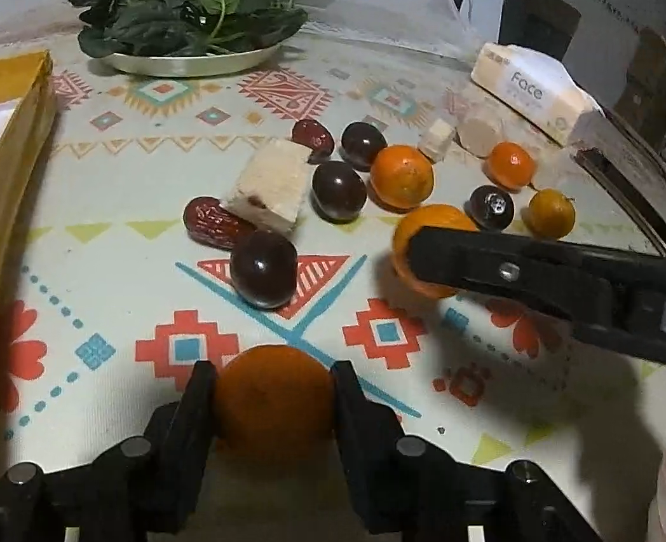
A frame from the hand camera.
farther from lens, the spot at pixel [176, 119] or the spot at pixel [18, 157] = The spot at pixel [176, 119].
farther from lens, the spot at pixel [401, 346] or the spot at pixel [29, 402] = The spot at pixel [401, 346].
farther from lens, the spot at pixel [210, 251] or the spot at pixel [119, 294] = The spot at pixel [210, 251].
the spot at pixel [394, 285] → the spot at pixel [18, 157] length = 7 inches.
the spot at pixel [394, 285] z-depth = 7 inches.
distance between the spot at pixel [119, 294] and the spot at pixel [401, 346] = 5 inches.
